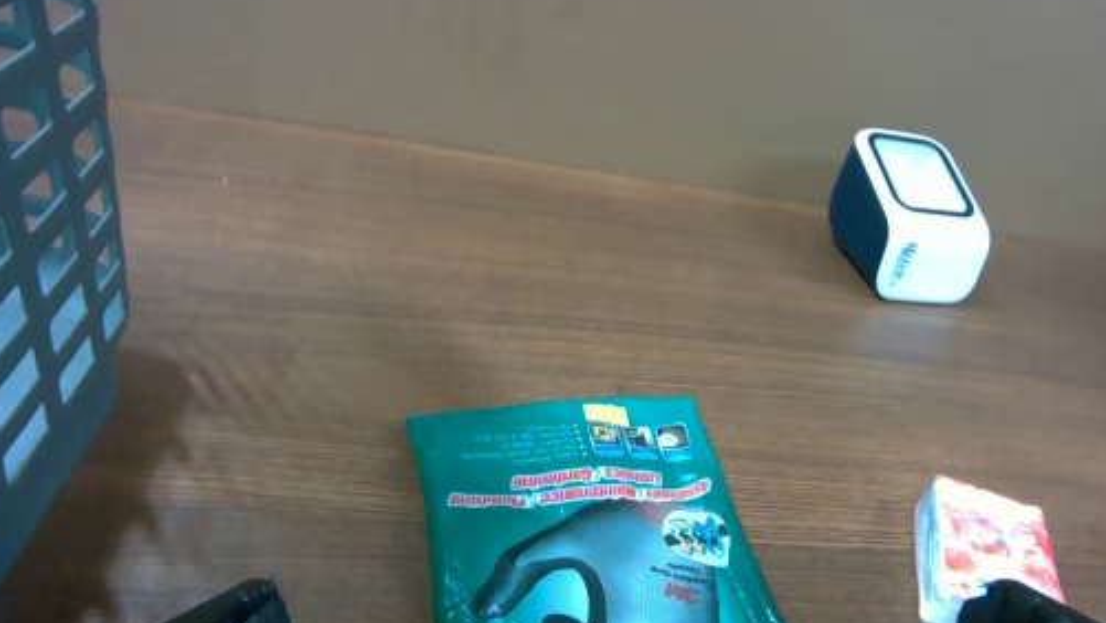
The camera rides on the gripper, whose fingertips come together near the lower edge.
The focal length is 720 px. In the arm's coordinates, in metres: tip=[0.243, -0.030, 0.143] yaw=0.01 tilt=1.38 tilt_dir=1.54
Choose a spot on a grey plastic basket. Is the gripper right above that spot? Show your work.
Grey plastic basket: at (29, 303)
Spot straight below the gripper: below the picture
Gap right in the picture ≈ -0.174 m
Gap up in the picture ≈ 0.124 m
Picture right, in the arm's axes = (cos(yaw), sin(yaw)) = (cos(0.01), sin(0.01)) = (1.000, 0.010)
Picture up, in the arm's axes = (-sin(yaw), cos(yaw)) = (-0.010, 1.000)
Move = gap right · picture right + gap up · picture up = -0.174 · (1.000, 0.010) + 0.124 · (-0.010, 1.000) = (-0.175, 0.122) m
Goal = tip + move = (0.243, -0.030) + (-0.175, 0.122) = (0.068, 0.092) m
Distance to move = √((-0.175)² + 0.122²) = 0.213 m
Lined up (within 0.02 m)? 0.213 ≥ 0.02, so no
